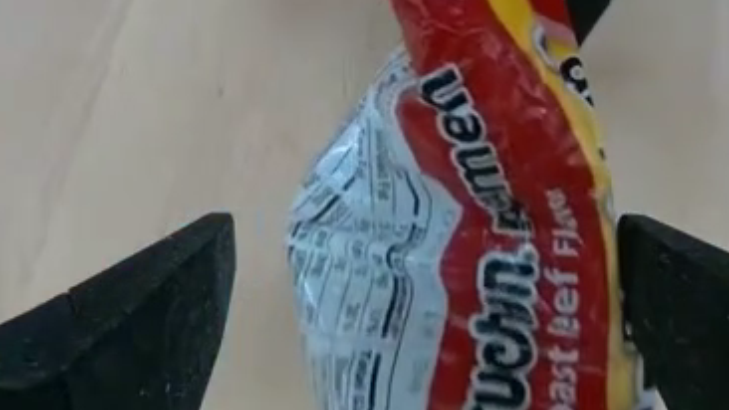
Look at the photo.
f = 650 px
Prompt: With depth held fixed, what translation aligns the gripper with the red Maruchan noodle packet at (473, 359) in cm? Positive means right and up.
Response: (0.7, -1.3)

